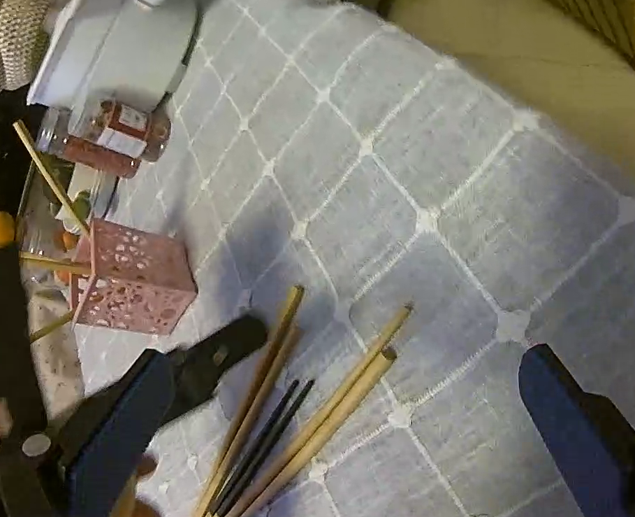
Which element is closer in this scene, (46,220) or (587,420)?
(587,420)

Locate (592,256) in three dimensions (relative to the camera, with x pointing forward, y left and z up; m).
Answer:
(0.153, -0.114, -0.001)

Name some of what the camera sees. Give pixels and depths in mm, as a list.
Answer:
- white pot [123, 43]: 431 mm
- holder [130, 281]: 333 mm

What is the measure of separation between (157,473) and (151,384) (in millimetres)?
368

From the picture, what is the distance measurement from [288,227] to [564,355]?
7.94 inches

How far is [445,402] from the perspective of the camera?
7.50 inches

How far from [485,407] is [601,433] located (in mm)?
117

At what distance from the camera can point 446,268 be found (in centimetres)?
20.4

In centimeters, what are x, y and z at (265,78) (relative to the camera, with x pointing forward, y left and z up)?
(36.2, 4.8, 16.0)

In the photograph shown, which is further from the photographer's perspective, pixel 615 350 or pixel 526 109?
pixel 526 109

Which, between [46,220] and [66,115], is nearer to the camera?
[66,115]

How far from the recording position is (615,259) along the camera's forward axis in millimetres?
146

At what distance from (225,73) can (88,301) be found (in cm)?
26.8

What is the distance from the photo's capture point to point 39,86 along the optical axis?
41.3cm

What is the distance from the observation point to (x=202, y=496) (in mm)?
317

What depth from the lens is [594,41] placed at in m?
0.436

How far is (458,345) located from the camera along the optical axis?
0.192 meters

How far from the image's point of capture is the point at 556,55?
18.75 inches
